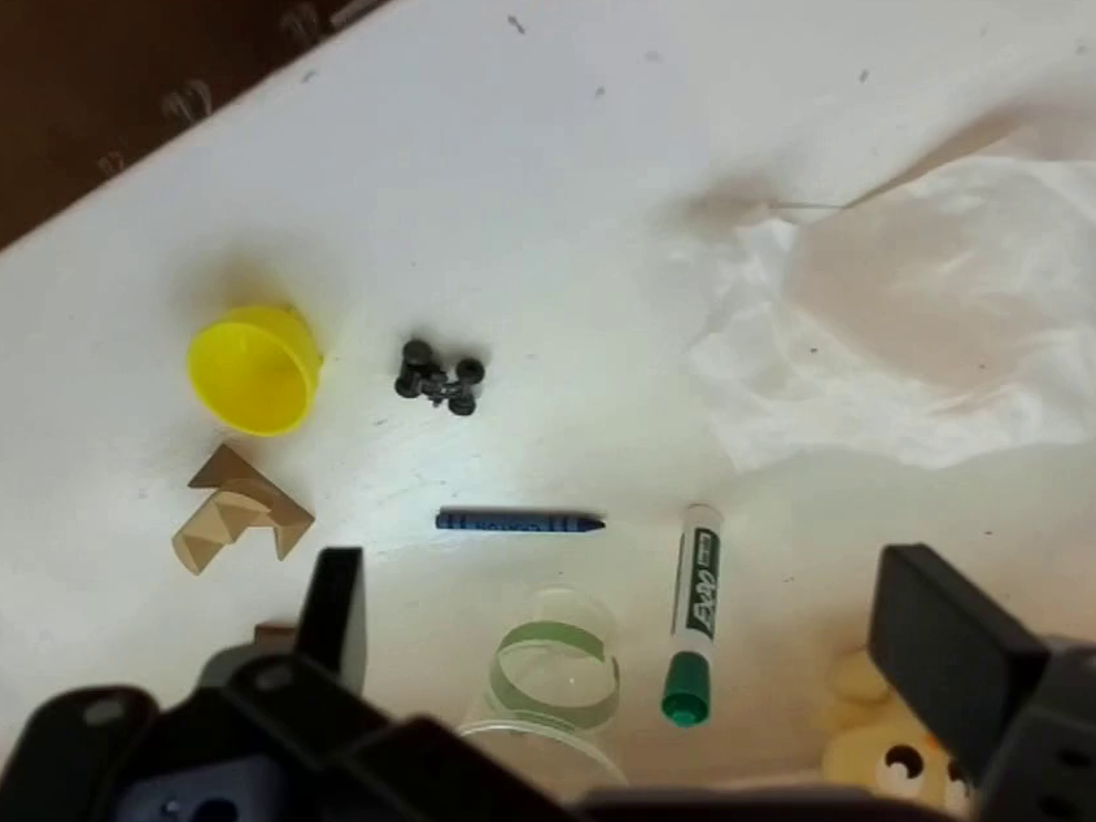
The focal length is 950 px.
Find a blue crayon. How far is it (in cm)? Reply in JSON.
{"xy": [454, 520], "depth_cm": 49.4}
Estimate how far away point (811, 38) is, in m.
0.324
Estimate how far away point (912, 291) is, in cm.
35.3
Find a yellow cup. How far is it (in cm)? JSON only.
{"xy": [252, 354], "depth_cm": 43.5}
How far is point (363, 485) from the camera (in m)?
0.501
